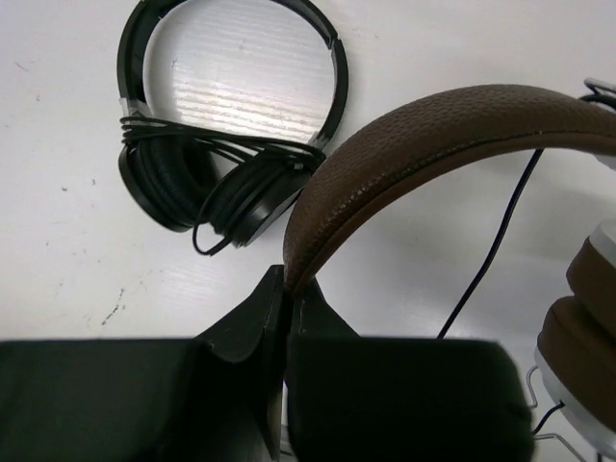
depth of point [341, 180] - 10.3 cm
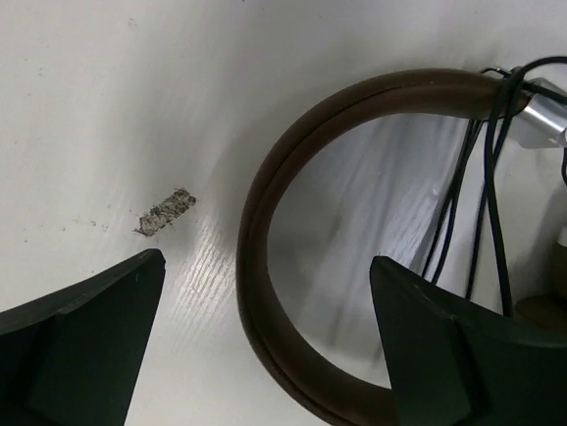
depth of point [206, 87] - 15.8 cm
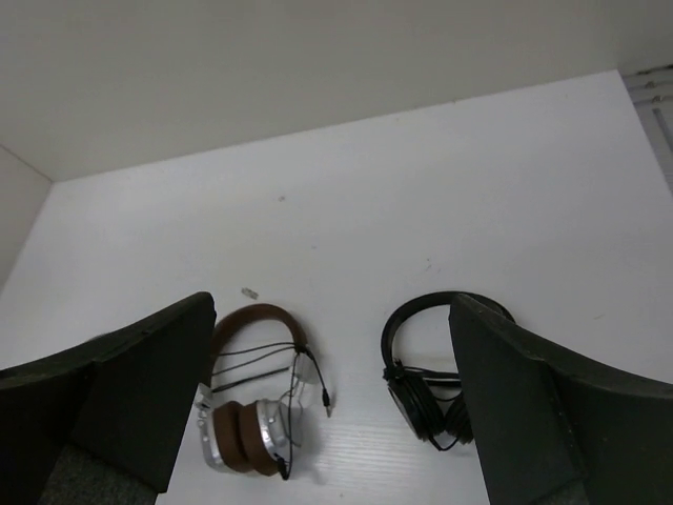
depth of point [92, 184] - 85.2 cm
